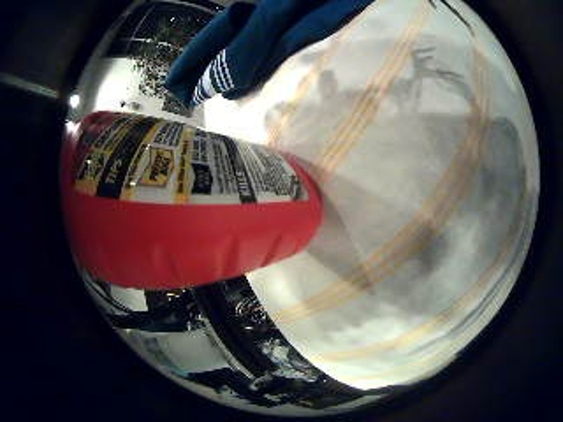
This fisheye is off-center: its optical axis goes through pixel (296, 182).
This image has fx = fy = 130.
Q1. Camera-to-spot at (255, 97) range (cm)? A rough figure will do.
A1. 17

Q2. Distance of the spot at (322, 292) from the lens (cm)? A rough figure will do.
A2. 7

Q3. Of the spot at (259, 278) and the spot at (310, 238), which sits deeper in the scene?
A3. spot at (259, 278)

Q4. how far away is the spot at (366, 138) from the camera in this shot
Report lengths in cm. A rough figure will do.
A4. 7

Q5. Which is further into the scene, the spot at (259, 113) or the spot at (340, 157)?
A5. spot at (259, 113)

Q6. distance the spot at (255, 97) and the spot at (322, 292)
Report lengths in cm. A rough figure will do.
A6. 23

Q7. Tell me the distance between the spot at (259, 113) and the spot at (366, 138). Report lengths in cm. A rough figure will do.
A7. 13

